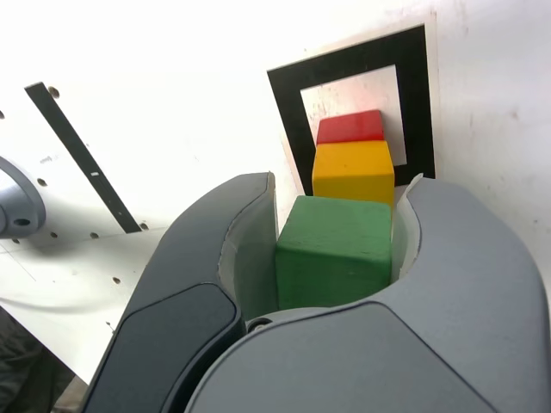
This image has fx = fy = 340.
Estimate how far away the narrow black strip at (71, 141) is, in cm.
28.4
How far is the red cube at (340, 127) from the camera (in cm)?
21.1
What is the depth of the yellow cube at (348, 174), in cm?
16.4
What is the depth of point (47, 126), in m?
0.278
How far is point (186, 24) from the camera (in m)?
0.214
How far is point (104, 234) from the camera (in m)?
0.343
